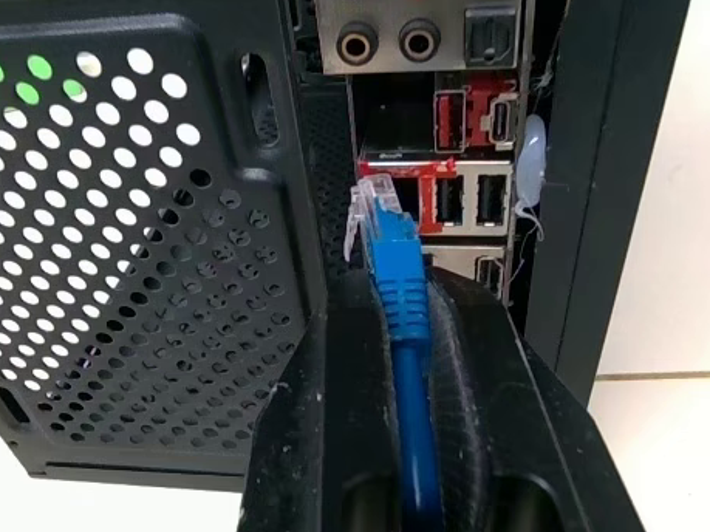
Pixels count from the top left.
* **the silver connector strip depth estimate:** 10.9cm
